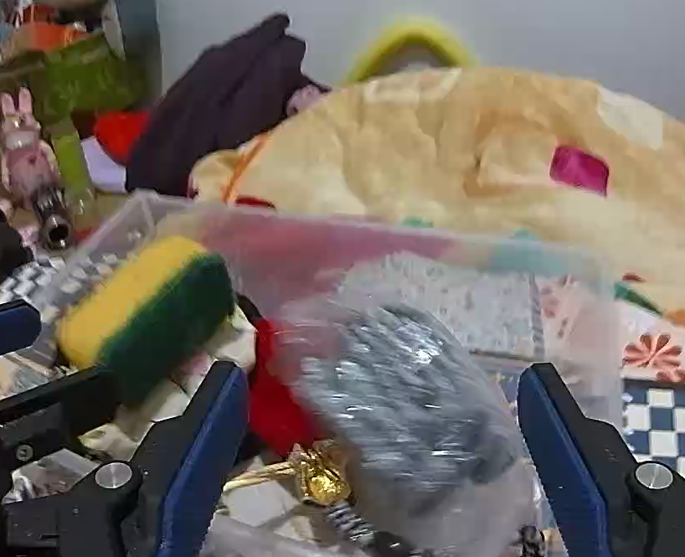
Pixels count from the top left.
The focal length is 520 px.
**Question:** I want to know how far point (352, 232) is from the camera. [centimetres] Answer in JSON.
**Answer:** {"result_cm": 25.2}

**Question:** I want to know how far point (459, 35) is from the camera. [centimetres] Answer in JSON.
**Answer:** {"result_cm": 136.4}

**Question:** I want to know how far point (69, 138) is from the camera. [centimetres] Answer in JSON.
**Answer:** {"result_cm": 93.9}

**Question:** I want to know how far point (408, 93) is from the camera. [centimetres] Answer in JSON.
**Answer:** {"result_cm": 76.2}

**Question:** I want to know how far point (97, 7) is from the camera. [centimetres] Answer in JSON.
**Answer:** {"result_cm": 142.1}

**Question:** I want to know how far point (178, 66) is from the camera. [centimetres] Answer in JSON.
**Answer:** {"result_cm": 168.7}

